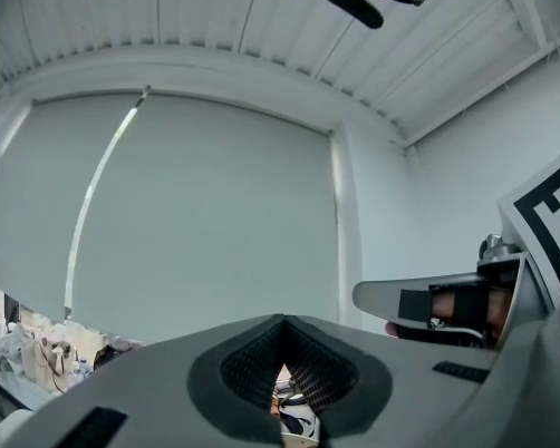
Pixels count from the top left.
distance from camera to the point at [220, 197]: 100.9 cm
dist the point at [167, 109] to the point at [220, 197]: 90.1 cm
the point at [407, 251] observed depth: 124.0 cm
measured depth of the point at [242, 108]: 128.3 cm
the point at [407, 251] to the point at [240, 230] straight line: 138.1 cm
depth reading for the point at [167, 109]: 104.7 cm
